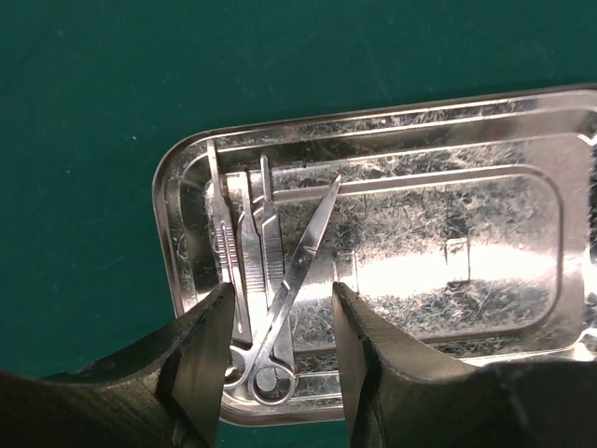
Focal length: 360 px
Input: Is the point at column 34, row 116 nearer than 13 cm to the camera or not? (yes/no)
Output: No.
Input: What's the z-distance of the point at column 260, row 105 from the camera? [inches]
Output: About 7.2 in.
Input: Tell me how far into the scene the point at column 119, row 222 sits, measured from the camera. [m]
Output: The point at column 119, row 222 sits about 0.197 m away.
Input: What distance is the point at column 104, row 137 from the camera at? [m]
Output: The point at column 104, row 137 sits about 0.189 m away.
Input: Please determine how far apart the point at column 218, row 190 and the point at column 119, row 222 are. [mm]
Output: My estimate is 58 mm.
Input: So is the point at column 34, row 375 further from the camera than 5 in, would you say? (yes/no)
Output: Yes.
